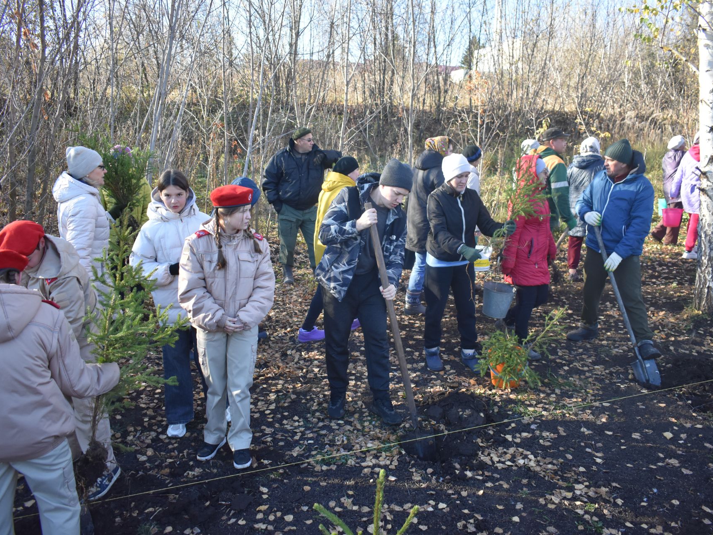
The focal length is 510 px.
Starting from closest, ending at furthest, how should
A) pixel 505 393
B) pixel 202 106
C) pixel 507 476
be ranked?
1. pixel 507 476
2. pixel 505 393
3. pixel 202 106

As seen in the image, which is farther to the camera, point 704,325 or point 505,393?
point 704,325

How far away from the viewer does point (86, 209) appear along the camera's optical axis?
3.79 m

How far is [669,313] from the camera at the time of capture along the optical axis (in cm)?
595

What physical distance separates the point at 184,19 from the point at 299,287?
3700mm

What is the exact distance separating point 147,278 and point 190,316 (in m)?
0.43

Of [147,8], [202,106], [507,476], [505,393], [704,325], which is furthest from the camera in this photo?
[202,106]

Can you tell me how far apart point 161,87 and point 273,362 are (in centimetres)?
366

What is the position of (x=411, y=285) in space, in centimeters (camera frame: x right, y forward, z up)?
(65, 596, -21)

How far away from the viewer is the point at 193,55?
23.3 feet

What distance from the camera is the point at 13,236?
2.50m

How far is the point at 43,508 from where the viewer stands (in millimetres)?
2439

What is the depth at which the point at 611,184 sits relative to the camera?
480 cm

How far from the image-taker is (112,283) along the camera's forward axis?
3.14 m

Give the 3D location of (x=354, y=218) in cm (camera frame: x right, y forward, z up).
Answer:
(-1, 372, 36)

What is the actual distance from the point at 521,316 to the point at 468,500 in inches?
82.9

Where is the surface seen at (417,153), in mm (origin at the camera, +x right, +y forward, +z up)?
(1941, 15909, 3600)

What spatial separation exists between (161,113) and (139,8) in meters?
1.37

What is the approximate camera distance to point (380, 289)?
3649 millimetres

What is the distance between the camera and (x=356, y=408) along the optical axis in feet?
13.6

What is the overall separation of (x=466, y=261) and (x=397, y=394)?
1.34 meters

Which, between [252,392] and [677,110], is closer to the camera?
[252,392]

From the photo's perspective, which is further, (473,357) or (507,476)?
(473,357)
